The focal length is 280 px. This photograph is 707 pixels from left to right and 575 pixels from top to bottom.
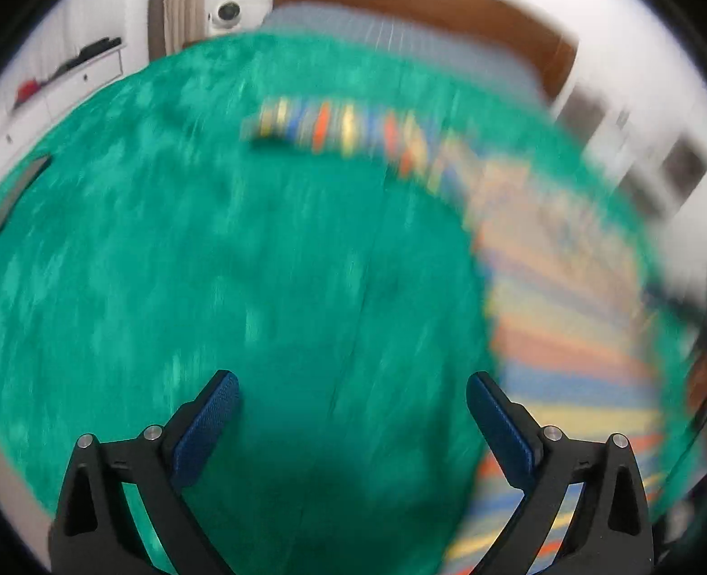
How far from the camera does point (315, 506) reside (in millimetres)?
103

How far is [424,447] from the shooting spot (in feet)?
0.422

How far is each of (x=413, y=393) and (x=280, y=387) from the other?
0.235 feet

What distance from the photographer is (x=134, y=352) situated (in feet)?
0.384

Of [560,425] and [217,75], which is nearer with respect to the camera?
[560,425]

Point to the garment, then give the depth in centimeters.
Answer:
[562,310], 20.6 centimeters

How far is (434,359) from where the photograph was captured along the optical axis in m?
0.156

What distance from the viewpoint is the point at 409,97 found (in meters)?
0.414

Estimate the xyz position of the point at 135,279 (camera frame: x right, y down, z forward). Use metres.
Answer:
(-0.139, -0.006, 0.138)

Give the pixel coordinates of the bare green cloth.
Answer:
(173, 264)

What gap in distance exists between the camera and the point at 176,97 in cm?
26.9

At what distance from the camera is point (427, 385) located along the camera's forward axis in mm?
147

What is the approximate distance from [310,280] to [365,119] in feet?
0.825

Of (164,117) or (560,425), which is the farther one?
(164,117)

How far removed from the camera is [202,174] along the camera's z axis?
19.6cm

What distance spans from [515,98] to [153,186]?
1330mm

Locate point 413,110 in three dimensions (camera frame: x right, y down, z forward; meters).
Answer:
(0.095, -0.281, 0.369)

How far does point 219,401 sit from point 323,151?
9.03 inches

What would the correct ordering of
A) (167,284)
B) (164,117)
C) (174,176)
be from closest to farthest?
1. (167,284)
2. (174,176)
3. (164,117)
